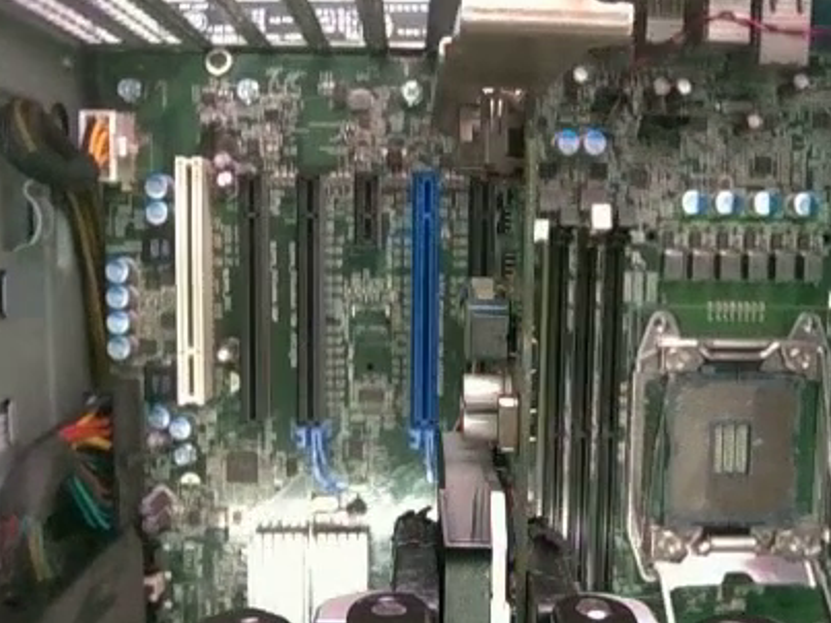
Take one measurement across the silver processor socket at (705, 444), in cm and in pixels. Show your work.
Real size ≈ 7.7 cm
Opposite edges: (627, 444), (827, 444)
Size in the image = 827 - 627 = 200 px
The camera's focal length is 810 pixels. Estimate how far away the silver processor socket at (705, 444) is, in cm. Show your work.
Depth = focal length * real size / size in the image = 810 * 7.7 / 200 = 31.2 cm
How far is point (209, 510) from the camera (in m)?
0.301
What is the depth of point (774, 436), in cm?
30.5
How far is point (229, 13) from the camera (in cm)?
24.0
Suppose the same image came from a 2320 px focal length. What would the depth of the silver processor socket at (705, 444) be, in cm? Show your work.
Depth = focal length * real size / size in the image = 2320 * 7.7 / 200 = 89.3 cm
